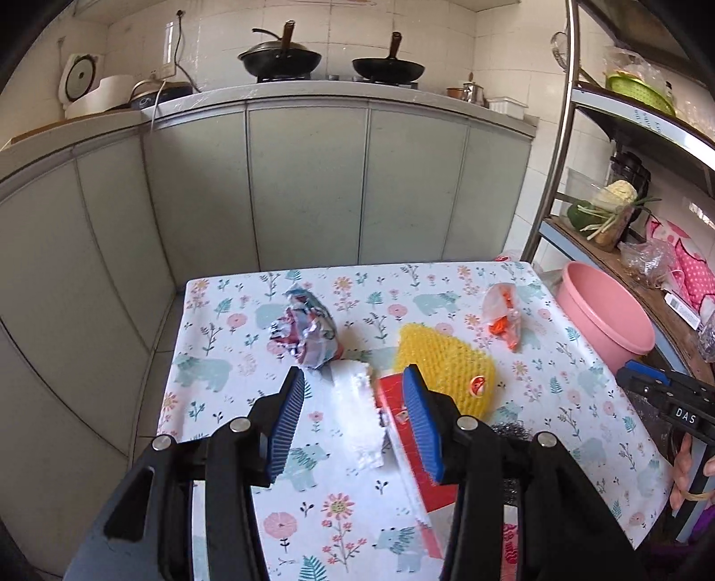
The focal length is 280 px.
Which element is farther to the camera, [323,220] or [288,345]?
[323,220]

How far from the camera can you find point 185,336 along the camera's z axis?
0.820ft

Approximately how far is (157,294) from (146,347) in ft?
0.715

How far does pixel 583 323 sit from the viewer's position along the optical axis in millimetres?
298

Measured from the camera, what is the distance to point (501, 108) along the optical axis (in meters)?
0.828

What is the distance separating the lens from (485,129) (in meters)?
0.847

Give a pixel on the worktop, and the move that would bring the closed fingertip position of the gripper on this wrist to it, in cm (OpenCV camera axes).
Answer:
(223, 375), offset (-12.5, 3.2, 9.9)

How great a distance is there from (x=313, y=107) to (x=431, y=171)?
0.499 meters

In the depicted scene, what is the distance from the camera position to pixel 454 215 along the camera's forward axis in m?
1.090

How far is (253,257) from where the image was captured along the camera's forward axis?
3.300 feet

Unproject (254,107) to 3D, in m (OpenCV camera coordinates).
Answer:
(-0.318, -0.615, 0.655)

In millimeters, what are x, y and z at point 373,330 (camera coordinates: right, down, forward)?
(18, 27, 290)

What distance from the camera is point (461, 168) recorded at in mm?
950

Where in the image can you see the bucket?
[607, 317]

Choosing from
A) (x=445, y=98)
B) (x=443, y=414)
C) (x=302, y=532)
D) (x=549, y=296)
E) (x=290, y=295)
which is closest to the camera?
(x=443, y=414)

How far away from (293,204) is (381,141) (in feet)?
1.258

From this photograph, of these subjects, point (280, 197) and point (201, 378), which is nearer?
point (201, 378)

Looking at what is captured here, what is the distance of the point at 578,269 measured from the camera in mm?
390

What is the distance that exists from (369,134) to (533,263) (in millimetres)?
823
